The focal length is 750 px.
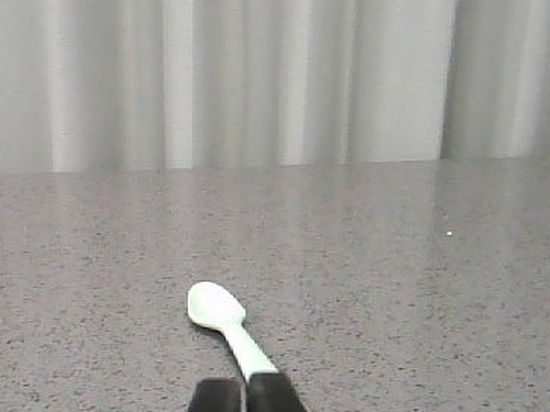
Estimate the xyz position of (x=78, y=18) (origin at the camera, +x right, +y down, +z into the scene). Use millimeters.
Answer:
(-192, -182, 731)

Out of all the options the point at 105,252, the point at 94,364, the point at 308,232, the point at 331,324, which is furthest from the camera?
the point at 308,232

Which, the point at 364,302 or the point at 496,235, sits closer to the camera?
the point at 364,302

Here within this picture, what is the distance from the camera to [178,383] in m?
0.37

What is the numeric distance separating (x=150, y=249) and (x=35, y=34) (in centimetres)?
30.7

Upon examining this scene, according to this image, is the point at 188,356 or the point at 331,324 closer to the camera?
the point at 188,356

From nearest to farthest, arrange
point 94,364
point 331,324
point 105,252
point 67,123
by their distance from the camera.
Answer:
point 94,364 → point 331,324 → point 105,252 → point 67,123

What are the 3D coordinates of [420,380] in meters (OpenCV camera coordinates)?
(0.073, 0.089, 0.380)

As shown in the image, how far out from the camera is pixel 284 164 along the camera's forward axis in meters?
0.82

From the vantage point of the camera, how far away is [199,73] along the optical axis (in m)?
0.77

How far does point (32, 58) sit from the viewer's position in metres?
0.74

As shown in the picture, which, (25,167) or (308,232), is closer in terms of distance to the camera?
(308,232)

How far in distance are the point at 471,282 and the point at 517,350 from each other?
95mm

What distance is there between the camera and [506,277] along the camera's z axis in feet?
1.69

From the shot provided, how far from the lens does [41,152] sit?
2.529 feet

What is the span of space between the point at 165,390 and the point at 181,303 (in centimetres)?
10.1

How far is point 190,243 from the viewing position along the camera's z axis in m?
0.56

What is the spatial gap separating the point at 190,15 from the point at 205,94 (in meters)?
0.08

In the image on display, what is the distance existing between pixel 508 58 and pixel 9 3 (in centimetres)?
53.0

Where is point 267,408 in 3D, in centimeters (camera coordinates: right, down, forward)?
(-0.1, 2.8, 10.2)

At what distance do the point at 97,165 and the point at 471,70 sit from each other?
426mm

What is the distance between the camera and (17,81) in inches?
29.92

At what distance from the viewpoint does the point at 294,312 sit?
45.2 cm
